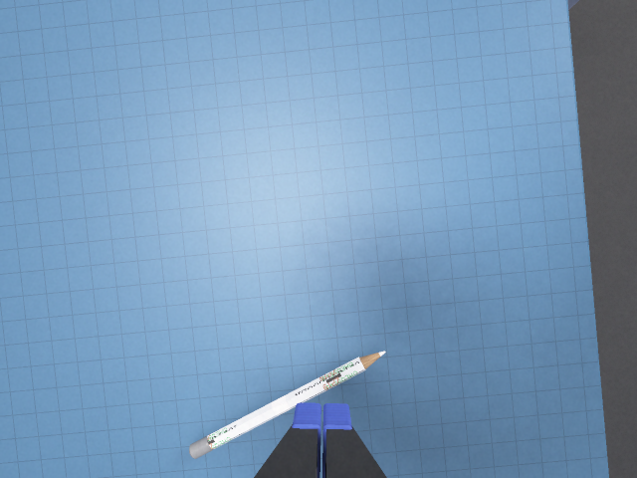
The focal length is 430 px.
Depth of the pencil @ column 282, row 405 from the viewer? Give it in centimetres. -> 20.4
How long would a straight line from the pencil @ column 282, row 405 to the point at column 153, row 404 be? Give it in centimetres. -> 6.4
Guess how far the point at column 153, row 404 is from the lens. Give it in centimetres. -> 21.1
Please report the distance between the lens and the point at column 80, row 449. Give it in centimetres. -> 21.2
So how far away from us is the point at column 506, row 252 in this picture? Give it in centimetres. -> 20.7
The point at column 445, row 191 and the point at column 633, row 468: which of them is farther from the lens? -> point at column 633, row 468
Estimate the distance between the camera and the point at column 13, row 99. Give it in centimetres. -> 21.0
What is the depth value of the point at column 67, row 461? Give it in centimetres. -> 21.3
